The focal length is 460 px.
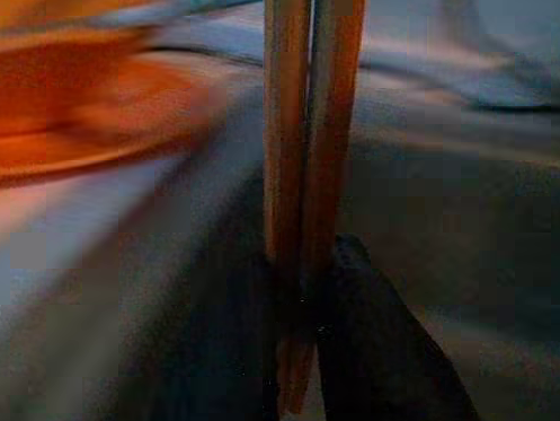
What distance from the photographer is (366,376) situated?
2.58 inches

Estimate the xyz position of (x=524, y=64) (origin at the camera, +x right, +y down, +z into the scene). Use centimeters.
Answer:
(18.7, -11.1, 34.9)

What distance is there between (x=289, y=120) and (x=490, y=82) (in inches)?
13.25

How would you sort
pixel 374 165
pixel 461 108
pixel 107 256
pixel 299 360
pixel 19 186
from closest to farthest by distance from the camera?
pixel 299 360
pixel 107 256
pixel 19 186
pixel 374 165
pixel 461 108

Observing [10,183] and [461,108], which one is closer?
[10,183]

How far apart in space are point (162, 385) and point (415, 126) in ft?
1.022

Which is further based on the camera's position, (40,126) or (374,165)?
(374,165)

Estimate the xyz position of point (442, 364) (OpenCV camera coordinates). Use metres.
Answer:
(0.023, 0.022, 0.064)

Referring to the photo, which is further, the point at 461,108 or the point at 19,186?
the point at 461,108

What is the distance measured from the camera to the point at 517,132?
13.17 inches

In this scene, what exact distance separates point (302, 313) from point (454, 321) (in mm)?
305

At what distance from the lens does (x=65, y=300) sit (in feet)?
0.488

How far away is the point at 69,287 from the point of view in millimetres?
154

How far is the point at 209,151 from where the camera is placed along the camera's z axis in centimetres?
25.9

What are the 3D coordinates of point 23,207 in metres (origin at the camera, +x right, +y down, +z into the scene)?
(-0.112, -0.001, 0.190)

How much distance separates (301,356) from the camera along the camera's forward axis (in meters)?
0.097

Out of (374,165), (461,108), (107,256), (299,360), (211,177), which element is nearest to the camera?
(299,360)

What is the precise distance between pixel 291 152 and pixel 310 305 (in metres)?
0.032

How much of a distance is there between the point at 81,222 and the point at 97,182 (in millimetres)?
35

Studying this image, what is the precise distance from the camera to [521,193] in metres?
0.311

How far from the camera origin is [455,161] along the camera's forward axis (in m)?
0.310

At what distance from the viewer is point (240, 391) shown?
59 millimetres

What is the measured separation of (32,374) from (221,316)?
8.7cm
